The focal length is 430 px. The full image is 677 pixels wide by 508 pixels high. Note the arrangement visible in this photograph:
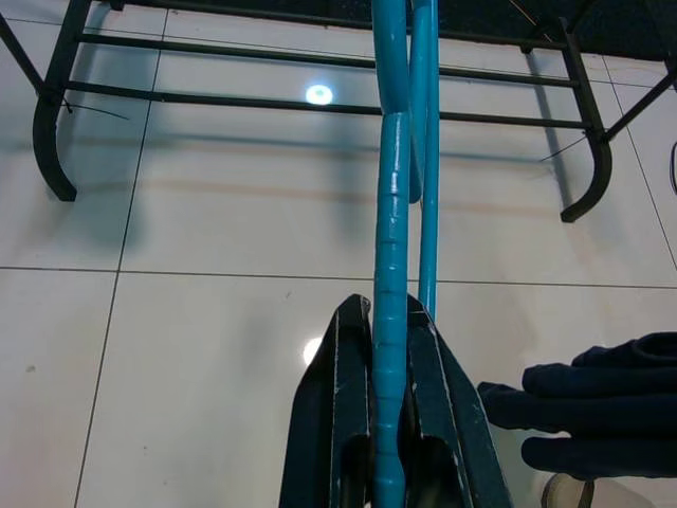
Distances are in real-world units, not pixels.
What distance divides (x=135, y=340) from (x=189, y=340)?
0.283 feet

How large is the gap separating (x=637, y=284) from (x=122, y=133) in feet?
3.618

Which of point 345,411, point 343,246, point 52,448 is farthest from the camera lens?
point 343,246

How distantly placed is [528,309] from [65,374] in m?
0.824

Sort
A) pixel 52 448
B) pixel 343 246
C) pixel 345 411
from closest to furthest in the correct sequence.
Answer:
pixel 345 411 < pixel 52 448 < pixel 343 246

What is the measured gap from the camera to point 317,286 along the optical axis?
0.788 metres

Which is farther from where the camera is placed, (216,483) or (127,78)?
(127,78)

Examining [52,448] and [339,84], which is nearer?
[52,448]

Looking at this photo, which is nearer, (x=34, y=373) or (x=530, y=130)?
(x=34, y=373)

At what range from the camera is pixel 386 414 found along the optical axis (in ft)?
0.231

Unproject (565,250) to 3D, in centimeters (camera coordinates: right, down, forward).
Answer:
(47.0, -0.3, 90.2)

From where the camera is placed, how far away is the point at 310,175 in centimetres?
87.2

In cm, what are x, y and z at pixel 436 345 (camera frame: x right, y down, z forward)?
(1.7, 1.8, 8.0)

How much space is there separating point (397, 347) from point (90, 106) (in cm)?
98.6

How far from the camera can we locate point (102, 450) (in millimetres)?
640

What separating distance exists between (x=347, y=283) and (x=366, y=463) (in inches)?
28.90

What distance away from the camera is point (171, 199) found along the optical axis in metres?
0.807

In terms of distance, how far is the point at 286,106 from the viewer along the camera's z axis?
800 mm

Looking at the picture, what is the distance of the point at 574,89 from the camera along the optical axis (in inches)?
35.41

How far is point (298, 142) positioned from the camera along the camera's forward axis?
89.7 centimetres

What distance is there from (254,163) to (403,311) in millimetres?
831

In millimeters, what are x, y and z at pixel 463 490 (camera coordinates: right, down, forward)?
(20, 39, 69)

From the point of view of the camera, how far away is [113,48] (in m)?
0.914
